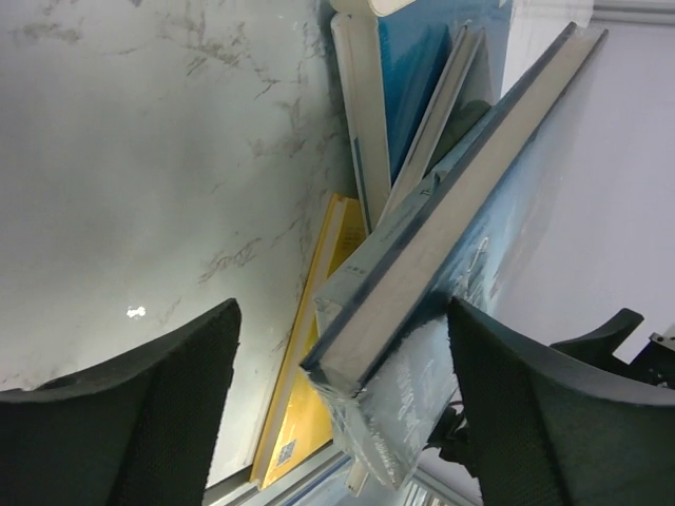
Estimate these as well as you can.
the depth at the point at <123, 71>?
13.4 cm
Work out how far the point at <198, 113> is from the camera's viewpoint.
16.2 cm
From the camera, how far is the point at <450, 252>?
13.3 cm
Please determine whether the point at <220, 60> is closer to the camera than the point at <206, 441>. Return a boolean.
false
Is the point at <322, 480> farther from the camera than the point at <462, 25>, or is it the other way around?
the point at <322, 480>
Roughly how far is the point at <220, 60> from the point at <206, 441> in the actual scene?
13.7 cm
